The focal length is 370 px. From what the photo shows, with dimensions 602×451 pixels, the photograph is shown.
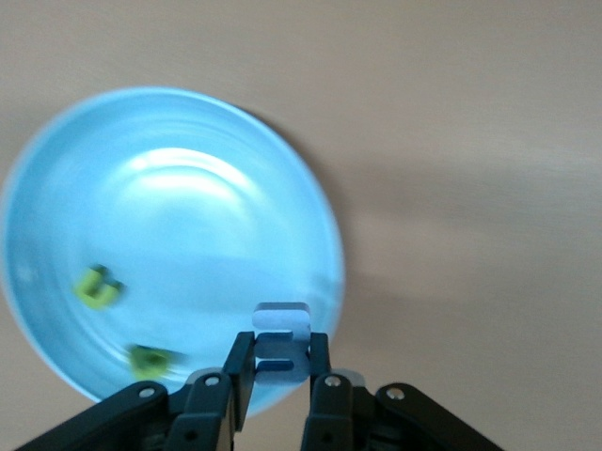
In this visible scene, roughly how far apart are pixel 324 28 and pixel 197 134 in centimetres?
9.3

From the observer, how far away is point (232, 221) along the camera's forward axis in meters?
0.22

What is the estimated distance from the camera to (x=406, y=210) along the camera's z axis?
217 millimetres

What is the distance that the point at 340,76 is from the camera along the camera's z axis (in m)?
0.21

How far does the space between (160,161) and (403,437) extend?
0.19 meters

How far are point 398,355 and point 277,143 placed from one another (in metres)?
0.15

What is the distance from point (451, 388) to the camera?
0.24 metres

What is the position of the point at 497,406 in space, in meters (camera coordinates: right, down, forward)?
(0.127, 0.116, 0.237)

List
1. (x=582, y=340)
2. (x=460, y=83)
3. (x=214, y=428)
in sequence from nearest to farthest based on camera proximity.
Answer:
(x=214, y=428)
(x=460, y=83)
(x=582, y=340)

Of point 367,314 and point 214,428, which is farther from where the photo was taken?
point 367,314

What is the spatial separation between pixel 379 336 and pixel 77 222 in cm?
20.2

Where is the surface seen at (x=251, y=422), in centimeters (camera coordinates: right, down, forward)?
(-3.6, 13.4, 25.1)

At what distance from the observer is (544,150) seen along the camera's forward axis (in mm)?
206

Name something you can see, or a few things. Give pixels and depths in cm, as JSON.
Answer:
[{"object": "blue plate", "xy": [56, 235], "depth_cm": 22.3}, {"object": "blue letter", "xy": [281, 343], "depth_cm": 14.8}]

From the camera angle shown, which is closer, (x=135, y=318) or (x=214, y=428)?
(x=214, y=428)

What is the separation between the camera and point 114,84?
216mm

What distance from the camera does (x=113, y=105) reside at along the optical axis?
196 mm

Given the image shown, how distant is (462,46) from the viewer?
0.20m
